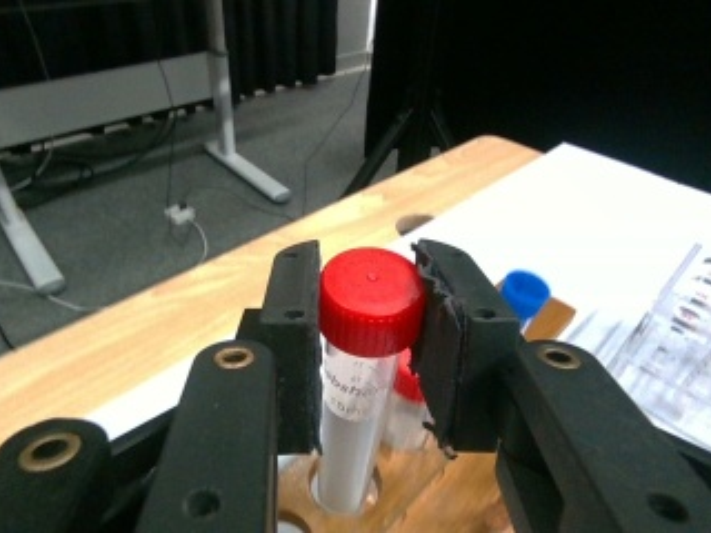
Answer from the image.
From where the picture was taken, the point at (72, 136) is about 1.80 meters away.
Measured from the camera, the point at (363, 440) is 0.11 meters away.
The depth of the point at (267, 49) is 2.14 meters.
